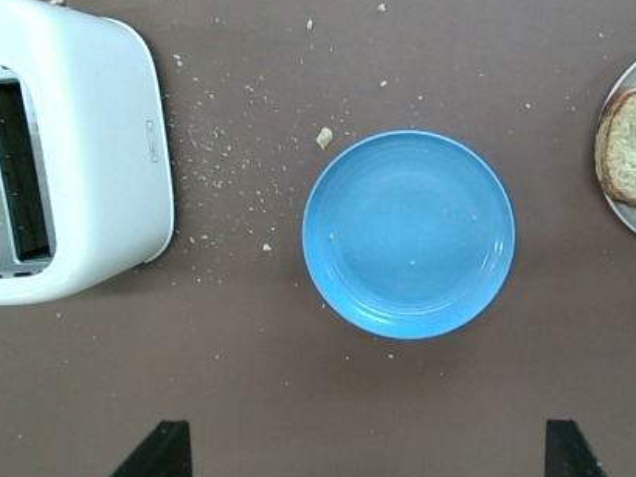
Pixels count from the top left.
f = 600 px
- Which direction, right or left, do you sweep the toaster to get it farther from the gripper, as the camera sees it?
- Left.
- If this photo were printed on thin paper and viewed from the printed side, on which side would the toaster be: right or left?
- Left.
